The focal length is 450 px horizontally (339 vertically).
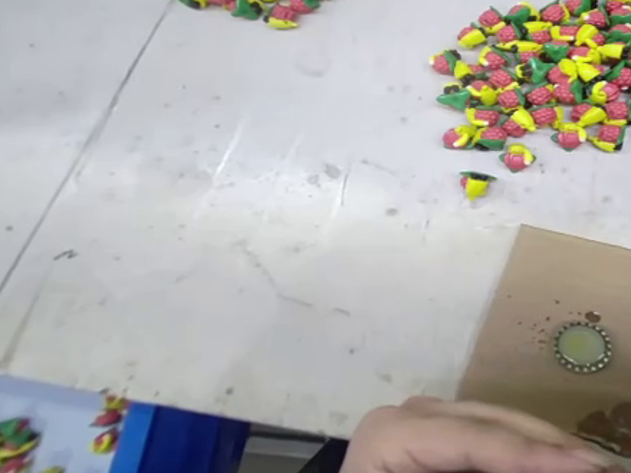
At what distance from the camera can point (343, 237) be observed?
31.5cm

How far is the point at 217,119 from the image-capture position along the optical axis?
359 millimetres

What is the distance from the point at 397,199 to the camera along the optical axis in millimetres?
300

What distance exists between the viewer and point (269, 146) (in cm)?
34.1

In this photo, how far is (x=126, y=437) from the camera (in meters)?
0.502

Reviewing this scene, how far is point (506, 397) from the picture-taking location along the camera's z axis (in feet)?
0.850

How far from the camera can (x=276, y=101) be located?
34.0cm

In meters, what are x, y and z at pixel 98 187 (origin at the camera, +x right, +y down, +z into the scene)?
(-0.139, -0.051, 0.390)

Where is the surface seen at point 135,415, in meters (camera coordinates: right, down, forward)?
(-0.117, 0.167, 0.493)

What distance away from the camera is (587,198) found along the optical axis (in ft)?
0.814

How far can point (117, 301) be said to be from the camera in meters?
0.375
